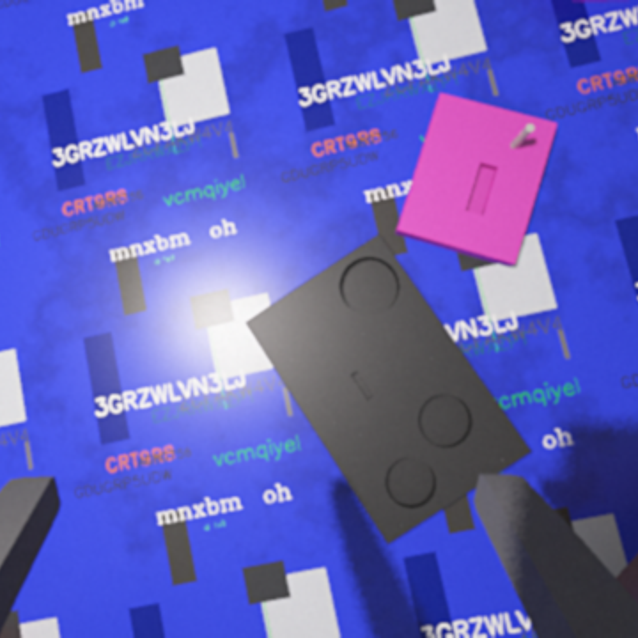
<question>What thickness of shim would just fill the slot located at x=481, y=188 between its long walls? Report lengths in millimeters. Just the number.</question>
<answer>12</answer>
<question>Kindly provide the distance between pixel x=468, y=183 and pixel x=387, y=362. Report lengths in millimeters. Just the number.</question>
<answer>127</answer>
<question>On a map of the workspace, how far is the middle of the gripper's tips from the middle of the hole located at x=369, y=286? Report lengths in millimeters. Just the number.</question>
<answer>86</answer>
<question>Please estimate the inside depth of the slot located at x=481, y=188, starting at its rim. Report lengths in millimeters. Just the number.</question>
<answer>6</answer>
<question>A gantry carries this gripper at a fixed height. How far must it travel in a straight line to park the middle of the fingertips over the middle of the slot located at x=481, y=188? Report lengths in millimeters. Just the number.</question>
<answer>179</answer>
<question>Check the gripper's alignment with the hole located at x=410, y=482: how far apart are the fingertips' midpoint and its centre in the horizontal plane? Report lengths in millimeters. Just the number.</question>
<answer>84</answer>
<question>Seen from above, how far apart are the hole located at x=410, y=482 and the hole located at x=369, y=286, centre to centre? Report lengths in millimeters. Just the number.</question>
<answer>125</answer>
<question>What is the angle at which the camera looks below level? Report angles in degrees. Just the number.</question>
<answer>85</answer>
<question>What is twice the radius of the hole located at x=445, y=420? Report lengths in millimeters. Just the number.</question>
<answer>33</answer>
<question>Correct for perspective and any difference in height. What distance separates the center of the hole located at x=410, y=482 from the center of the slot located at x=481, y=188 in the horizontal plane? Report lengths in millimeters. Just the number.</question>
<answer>192</answer>
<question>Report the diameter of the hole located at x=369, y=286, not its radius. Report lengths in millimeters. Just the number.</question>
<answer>38</answer>
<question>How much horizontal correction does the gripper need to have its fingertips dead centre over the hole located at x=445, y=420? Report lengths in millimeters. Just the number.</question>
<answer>90</answer>
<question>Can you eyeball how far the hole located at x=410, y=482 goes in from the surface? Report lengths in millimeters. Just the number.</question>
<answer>8</answer>
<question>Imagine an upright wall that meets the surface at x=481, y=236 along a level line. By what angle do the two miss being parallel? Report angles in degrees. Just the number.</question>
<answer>90</answer>
